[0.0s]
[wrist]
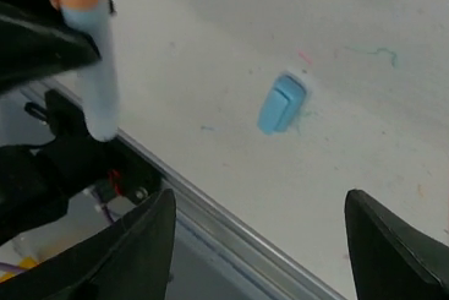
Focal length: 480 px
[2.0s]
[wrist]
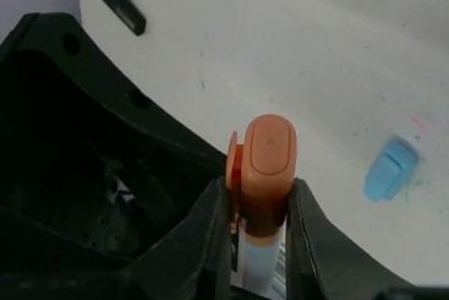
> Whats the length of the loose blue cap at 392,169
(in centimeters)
4.8 cm.
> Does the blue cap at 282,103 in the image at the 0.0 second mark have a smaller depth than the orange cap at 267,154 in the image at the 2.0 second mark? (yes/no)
No.
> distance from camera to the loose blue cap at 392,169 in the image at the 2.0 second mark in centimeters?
31.4 cm.
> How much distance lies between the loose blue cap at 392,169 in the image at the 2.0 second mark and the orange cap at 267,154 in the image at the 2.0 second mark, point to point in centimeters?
20.5 cm.
